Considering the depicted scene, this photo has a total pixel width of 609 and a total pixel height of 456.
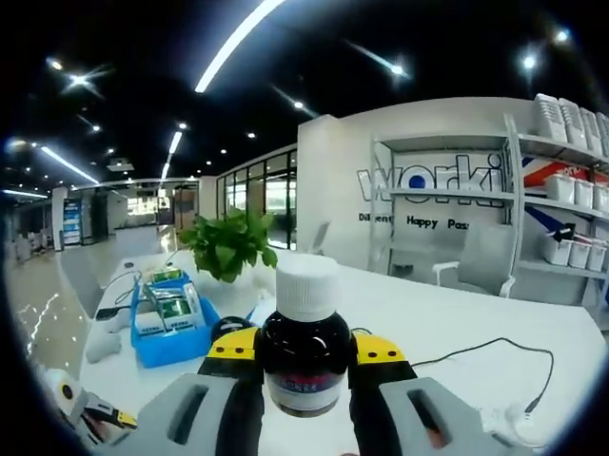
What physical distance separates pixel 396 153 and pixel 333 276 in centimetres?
266.8

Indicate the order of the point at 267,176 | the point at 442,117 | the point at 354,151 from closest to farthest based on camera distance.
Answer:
the point at 442,117, the point at 354,151, the point at 267,176

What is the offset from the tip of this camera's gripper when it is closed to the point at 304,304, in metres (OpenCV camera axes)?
(-0.015, -0.026, -0.047)

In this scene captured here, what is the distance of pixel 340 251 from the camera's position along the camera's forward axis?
3.04 meters

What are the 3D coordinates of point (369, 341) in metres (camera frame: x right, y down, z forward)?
(0.028, 0.053, 0.087)

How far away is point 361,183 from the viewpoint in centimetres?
271.1

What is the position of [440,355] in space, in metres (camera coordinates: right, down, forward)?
(0.287, 0.273, 0.325)

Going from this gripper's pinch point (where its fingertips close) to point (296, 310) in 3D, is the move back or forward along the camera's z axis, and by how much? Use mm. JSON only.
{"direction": "back", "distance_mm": 46}

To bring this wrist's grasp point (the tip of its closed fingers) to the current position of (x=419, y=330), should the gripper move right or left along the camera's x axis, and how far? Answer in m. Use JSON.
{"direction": "right", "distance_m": 0.276}

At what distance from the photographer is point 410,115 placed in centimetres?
203.4

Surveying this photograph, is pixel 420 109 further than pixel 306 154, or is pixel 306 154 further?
pixel 306 154

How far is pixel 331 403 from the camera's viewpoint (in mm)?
88

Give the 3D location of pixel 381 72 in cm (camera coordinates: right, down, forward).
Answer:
(80.9, -191.8, 169.8)

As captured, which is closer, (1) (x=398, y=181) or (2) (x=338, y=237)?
(1) (x=398, y=181)

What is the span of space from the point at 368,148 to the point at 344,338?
2866mm

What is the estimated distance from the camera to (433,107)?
1.79 metres

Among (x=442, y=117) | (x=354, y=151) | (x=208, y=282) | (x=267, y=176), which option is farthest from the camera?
(x=267, y=176)

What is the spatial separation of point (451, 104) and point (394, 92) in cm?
78.9

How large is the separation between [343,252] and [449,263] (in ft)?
6.12

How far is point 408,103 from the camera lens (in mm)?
2010

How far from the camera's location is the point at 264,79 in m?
1.99

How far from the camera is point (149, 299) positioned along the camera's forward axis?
12.46 inches

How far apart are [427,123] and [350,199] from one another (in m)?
1.54

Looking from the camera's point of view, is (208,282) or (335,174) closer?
(208,282)

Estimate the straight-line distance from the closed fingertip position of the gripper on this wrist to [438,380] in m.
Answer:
0.35

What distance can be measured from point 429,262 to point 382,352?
2437 millimetres

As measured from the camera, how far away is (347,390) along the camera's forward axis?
28.1cm
